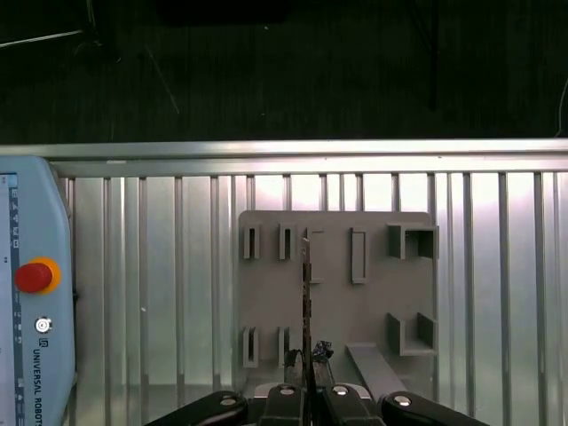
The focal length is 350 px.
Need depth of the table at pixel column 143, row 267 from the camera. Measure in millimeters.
380
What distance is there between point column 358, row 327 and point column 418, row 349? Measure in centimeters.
6.3
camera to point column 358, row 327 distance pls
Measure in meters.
0.373
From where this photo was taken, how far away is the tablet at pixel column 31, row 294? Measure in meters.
0.347
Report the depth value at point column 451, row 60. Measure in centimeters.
117.2
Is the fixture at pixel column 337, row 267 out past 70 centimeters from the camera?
Nope
